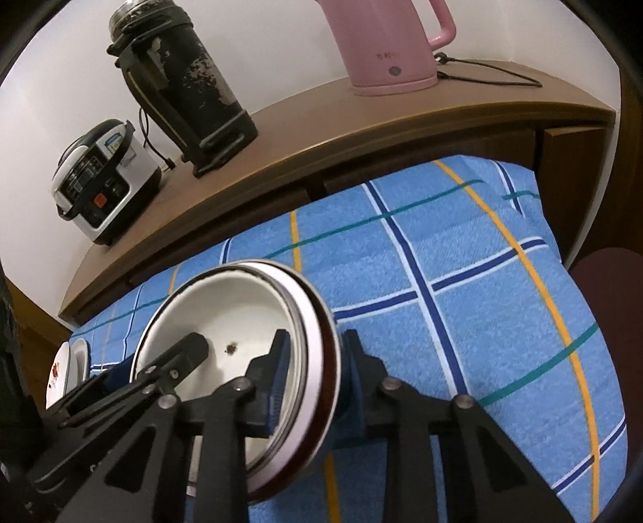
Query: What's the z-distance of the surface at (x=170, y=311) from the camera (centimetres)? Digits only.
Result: 12.9
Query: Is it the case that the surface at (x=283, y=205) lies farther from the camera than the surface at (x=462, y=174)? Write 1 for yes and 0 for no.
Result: 1
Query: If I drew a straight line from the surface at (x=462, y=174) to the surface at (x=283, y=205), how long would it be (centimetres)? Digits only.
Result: 19.3
